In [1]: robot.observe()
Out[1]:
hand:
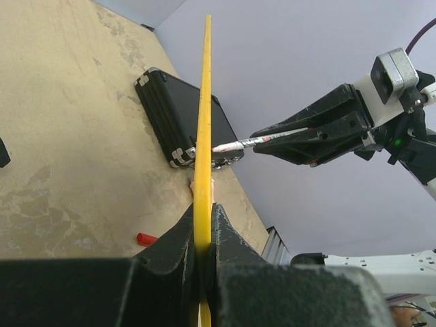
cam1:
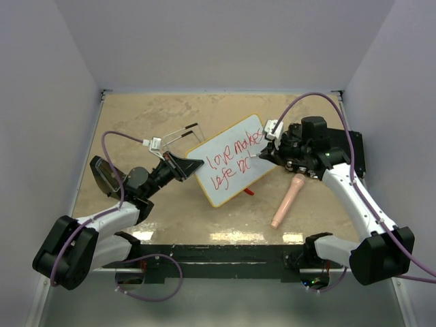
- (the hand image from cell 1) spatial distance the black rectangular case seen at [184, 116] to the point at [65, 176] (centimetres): 26.6
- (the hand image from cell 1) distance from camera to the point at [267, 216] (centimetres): 81.8
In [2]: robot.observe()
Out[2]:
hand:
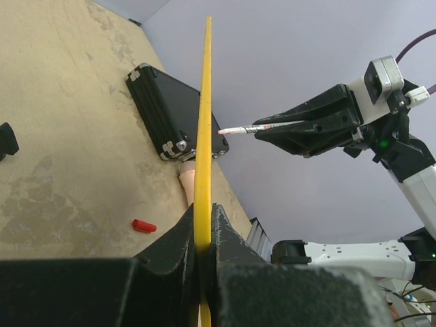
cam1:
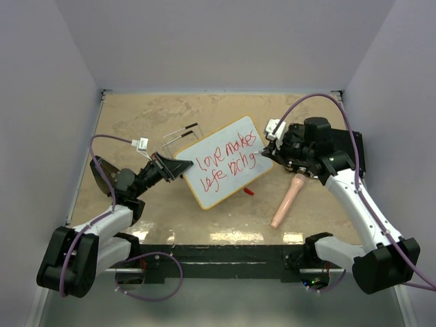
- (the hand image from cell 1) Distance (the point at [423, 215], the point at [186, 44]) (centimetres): 81.8
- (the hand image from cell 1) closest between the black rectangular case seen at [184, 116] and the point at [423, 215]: black rectangular case seen at [184, 116]
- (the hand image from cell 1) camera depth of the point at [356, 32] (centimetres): 66.2
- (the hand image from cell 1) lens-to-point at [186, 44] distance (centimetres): 82.3
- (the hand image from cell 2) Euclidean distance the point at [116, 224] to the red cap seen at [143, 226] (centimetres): 4.4
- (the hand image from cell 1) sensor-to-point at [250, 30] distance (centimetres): 75.1
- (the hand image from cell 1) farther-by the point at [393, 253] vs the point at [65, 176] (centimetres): 39.3
